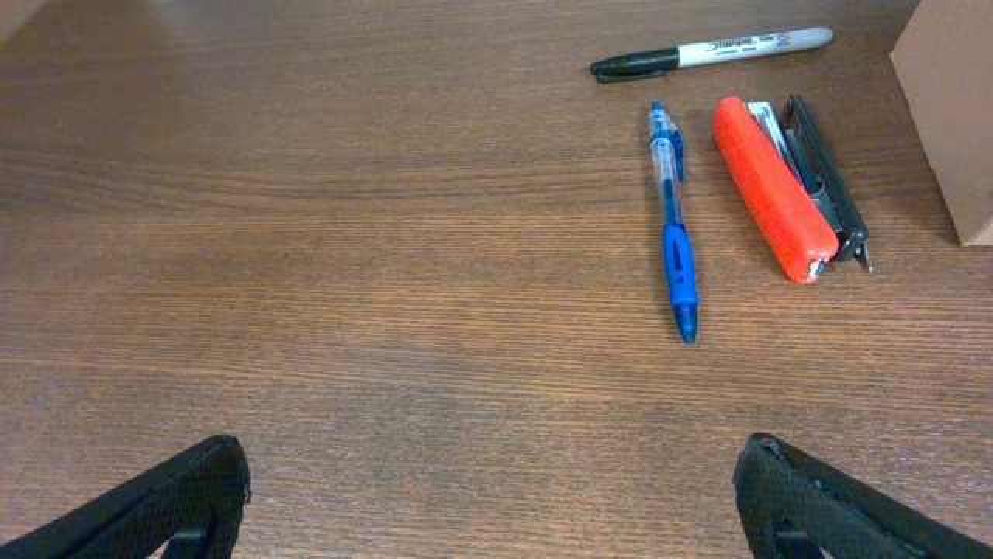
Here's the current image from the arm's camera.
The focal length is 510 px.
**fingertips—the box at (942, 53) distance? I need it in millimetres. Reply in plain English.**
About 288 millimeters from the box at (942, 53).

**fingertips—the blue pen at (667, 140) distance? I need it in millimetres. Reply in plain English.**
About 214 millimeters from the blue pen.

**fingertips—the marker at (643, 64) distance? I need it in millimetres. Reply in plain English.**
About 271 millimeters from the marker at (643, 64).

